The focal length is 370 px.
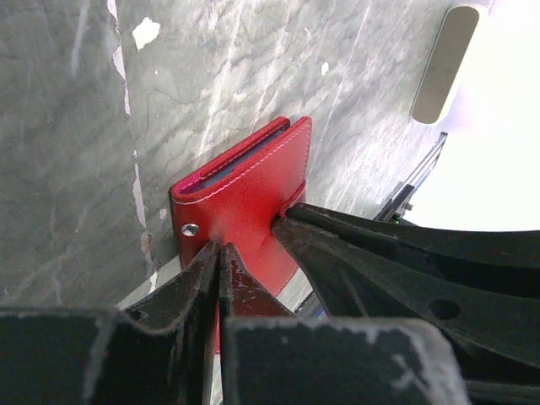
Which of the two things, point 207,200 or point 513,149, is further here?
point 513,149

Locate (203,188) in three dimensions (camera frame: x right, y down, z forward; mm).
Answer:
(-25, -5, 132)

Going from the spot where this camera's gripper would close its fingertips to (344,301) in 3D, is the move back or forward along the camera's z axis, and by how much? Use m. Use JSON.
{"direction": "forward", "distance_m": 0.021}

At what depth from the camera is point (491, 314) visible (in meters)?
0.118

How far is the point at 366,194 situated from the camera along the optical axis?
374mm

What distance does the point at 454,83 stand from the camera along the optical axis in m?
0.348

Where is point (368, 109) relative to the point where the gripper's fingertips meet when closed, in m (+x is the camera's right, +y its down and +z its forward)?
(0.090, -0.084, 0.118)

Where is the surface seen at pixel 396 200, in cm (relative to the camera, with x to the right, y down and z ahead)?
(17.5, -0.3, 53.1)

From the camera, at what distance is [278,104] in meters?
0.162

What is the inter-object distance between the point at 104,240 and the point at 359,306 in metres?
0.109

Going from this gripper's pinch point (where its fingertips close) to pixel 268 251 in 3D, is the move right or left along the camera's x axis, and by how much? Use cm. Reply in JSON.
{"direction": "right", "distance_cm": 2.0}

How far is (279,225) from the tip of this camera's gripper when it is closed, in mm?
39

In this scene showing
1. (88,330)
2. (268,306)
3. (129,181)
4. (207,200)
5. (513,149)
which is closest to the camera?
(88,330)

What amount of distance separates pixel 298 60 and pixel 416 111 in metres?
0.251

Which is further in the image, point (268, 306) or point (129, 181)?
point (129, 181)

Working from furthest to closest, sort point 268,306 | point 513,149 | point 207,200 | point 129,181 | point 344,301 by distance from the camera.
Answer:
1. point 513,149
2. point 344,301
3. point 207,200
4. point 129,181
5. point 268,306

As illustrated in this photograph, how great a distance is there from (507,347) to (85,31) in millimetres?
137

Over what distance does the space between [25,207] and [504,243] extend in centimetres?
15.2

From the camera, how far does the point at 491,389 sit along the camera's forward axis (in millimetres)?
111

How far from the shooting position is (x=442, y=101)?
356mm

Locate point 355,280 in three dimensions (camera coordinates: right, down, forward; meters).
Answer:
(0.035, 0.032, 0.155)

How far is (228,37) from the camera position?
0.119 m

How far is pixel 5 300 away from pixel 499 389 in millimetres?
139

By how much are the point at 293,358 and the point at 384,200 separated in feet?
1.505

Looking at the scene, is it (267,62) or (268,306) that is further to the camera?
(267,62)

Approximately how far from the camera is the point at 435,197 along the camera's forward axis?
76.5 cm

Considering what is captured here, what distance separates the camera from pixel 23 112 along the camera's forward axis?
0.244 feet
